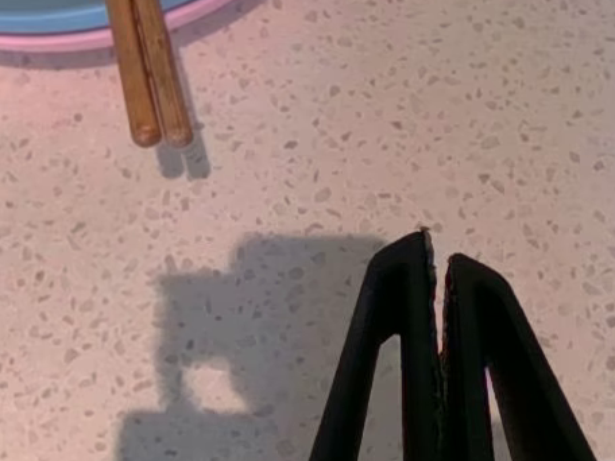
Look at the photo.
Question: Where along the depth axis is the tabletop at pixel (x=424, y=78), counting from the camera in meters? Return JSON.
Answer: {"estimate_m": 0.295}

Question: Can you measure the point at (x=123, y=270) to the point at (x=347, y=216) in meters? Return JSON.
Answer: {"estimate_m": 0.071}

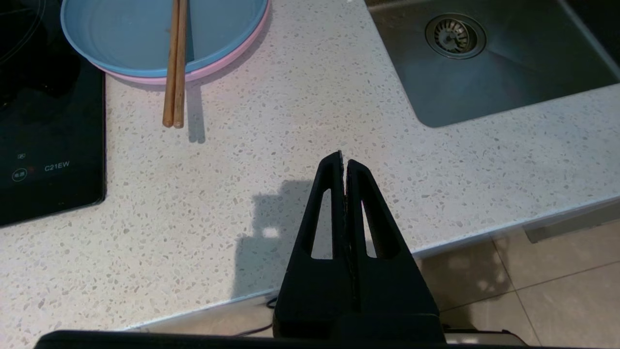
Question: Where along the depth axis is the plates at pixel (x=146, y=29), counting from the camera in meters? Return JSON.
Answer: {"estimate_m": 0.327}

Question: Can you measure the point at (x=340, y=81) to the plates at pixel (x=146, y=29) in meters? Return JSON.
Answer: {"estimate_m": 0.211}

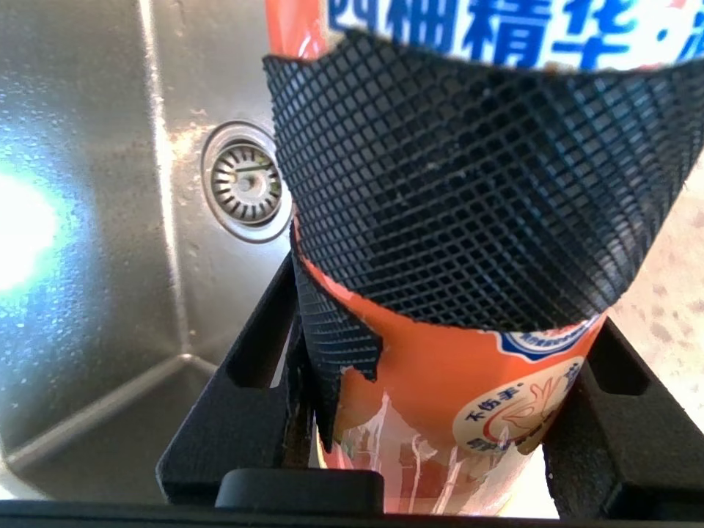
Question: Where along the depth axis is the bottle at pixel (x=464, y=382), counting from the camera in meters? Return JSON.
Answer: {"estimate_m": 0.076}

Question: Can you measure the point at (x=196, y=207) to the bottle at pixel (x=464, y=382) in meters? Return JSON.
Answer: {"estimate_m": 0.474}

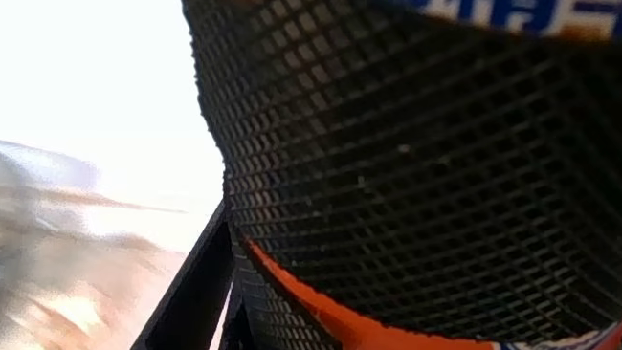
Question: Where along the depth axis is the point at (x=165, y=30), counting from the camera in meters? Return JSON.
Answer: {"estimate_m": 0.401}

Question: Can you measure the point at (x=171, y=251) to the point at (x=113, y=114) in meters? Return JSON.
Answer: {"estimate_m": 0.143}

